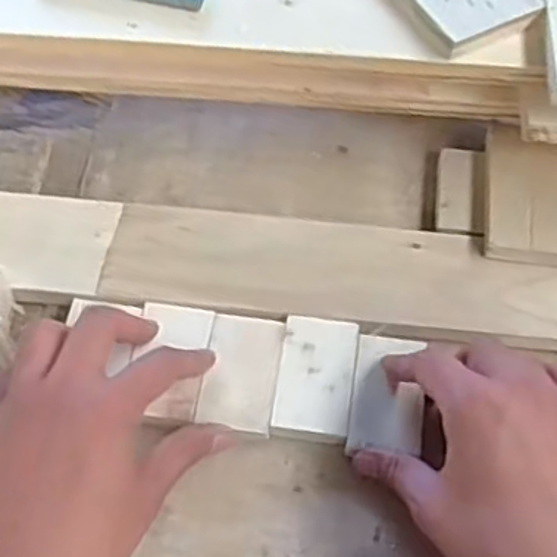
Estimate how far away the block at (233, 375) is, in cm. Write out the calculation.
Edges: (248, 317), (230, 430)
True size ≈ 6.6 cm
Size in the image = sqrt((248 - 230)^2 + (430 - 317)^2) = 114 px
Focal length ≈ 840 px
Distance from the camera = focal length * true size / size in the image = 840 * 6.6 / 114 = 48.6 cm
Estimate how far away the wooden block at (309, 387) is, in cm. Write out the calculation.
Edges: (321, 318), (305, 439)
True size ≈ 6.9 cm
Size in the image = sqrt((321 - 305)^2 + (439 - 318)^2) = 122 px
Distance from the camera = focal length * true size / size in the image = 840 * 6.9 / 122 = 47.5 cm
